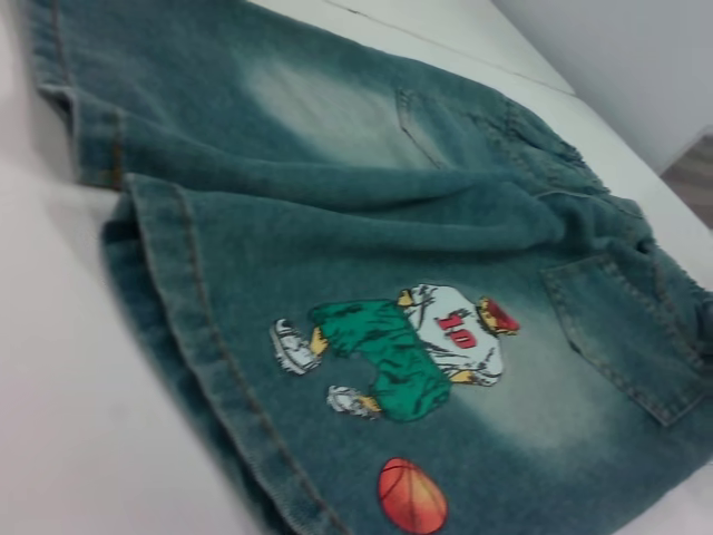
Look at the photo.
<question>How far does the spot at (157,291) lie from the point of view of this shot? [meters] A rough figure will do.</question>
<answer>0.22</answer>
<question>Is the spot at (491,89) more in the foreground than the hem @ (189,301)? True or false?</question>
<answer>false</answer>
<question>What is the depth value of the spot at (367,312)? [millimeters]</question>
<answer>290</answer>
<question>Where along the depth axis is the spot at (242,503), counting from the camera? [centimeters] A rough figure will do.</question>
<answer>19</answer>
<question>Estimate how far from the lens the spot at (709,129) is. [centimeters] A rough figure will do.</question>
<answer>88</answer>
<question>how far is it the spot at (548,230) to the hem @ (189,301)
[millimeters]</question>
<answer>257</answer>
